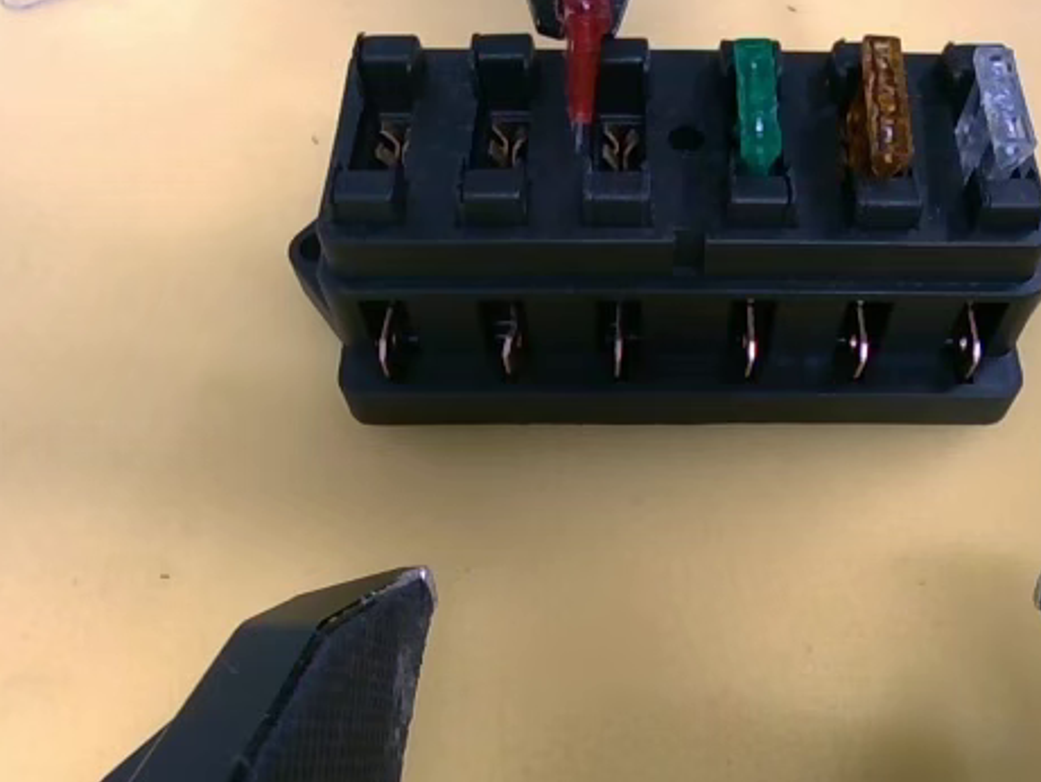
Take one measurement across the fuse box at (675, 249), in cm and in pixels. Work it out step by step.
Actual size ~ 4.9 cm
Opposite edges: (675, 50), (675, 421)
Size in the image = 421 - 50 = 371 px
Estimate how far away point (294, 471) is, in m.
0.122
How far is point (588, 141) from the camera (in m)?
0.111
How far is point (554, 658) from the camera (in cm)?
11.1
